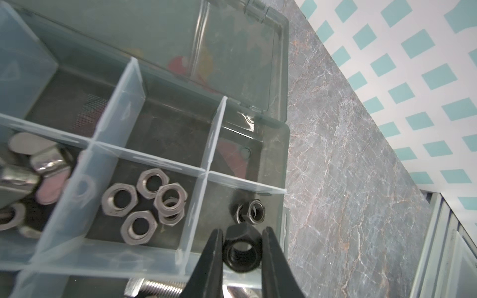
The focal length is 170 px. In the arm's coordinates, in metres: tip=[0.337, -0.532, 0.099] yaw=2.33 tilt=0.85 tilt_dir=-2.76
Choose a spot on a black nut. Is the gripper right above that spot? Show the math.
Black nut: at (241, 251)
Where the gripper would land: (240, 240)
Offset right in the image ≈ -0.003 m
Offset up in the image ≈ -0.003 m
Image right, in the arm's axes = (cos(yaw), sin(yaw)) = (cos(2.33), sin(2.33)) = (-0.688, 0.725)
Image up, in the arm's axes = (-sin(yaw), cos(yaw)) = (-0.725, -0.688)
Move = offset right × image right + offset up × image up = -0.003 × (-0.688, 0.725) + (-0.003) × (-0.725, -0.688) = (0.004, 0.000) m
New position = tip + move = (0.337, -0.532) + (0.004, 0.000) = (0.341, -0.532) m
Distance to move = √(0.004² + 0.000²) = 0.004 m
Lined up (within 0.02 m)? 0.004 < 0.02, so yes
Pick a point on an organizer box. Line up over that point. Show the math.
Organizer box: at (284, 154)
Where the gripper would land: (240, 240)
Offset right in the image ≈ 0.063 m
Offset up in the image ≈ 0.060 m
Image right, in the arm's axes = (cos(yaw), sin(yaw)) = (cos(2.33), sin(2.33)) = (-0.688, 0.725)
Image up, in the arm's axes = (-sin(yaw), cos(yaw)) = (-0.725, -0.688)
Move = offset right × image right + offset up × image up = 0.063 × (-0.688, 0.725) + 0.060 × (-0.725, -0.688) = (-0.087, 0.004) m
New position = tip + move = (0.337, -0.532) + (-0.087, 0.004) = (0.250, -0.528) m
Distance to move = √((-0.087)² + 0.004²) = 0.087 m
Lined up before moving (within 0.02 m)? 0.087 ≥ 0.02, so no
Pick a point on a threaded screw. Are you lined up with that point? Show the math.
Threaded screw: at (160, 286)
Where the gripper would land: (240, 240)
Offset right in the image ≈ -0.039 m
Offset up in the image ≈ -0.039 m
Image right, in the arm's axes = (cos(yaw), sin(yaw)) = (cos(2.33), sin(2.33)) = (-0.688, 0.725)
Image up, in the arm's axes = (-sin(yaw), cos(yaw)) = (-0.725, -0.688)
Move = offset right × image right + offset up × image up = -0.039 × (-0.688, 0.725) + (-0.039) × (-0.725, -0.688) = (0.055, -0.001) m
New position = tip + move = (0.337, -0.532) + (0.055, -0.001) = (0.392, -0.533) m
Distance to move = √(0.055² + (-0.001)²) = 0.055 m
Lined up (within 0.02 m)? 0.055 ≥ 0.02, so no
